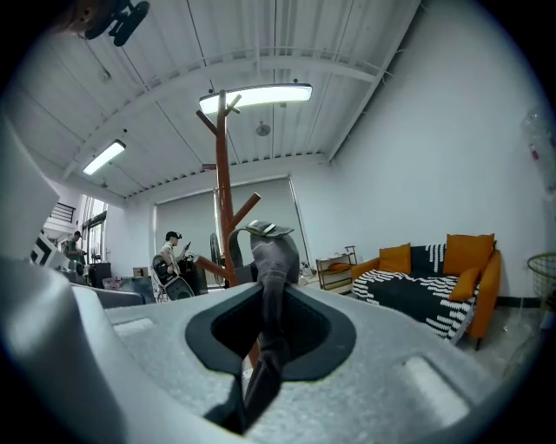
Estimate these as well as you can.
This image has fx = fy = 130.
Q1. How far from the camera would you say the spot at pixel (181,254) is?
Options: 1.19m | 2.01m
A1. 2.01m

Q2. Which lies at the greater depth: the spot at pixel (347,174) or the spot at pixel (215,258)?
Options: the spot at pixel (215,258) | the spot at pixel (347,174)
A2. the spot at pixel (347,174)

Q3. what is distance of the spot at pixel (166,170) to the camera
Options: 1.44m | 0.97m | 2.14m
A3. 2.14m

Q4. Where along the depth axis is the spot at pixel (248,217), counting from the camera?
Options: 2.69m | 5.60m
A4. 2.69m

